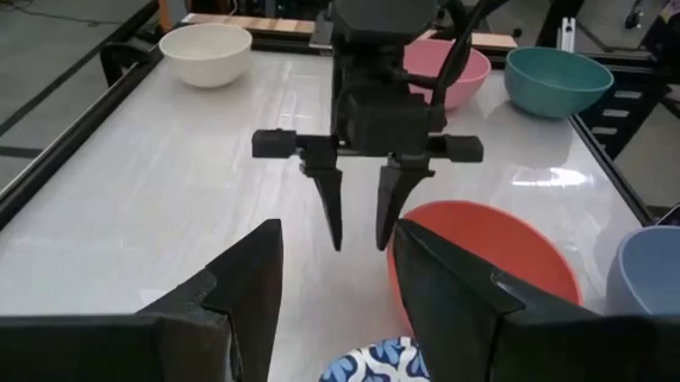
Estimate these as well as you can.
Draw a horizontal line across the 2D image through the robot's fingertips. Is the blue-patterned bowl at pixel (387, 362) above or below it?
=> In the 2D image, the blue-patterned bowl at pixel (387, 362) is below the robot's fingertips.
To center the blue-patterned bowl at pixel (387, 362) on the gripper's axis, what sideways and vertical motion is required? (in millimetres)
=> Move 46 mm right and 151 mm down.
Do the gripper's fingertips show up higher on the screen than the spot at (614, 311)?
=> Yes.
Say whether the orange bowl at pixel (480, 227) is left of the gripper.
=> no
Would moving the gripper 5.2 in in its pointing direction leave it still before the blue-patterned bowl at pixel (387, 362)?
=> no
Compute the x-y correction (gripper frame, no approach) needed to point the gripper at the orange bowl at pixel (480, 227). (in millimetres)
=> Move 160 mm right and 122 mm down.
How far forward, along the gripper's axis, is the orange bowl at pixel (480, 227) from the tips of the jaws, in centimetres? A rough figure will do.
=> 23 cm in the pointing direction.
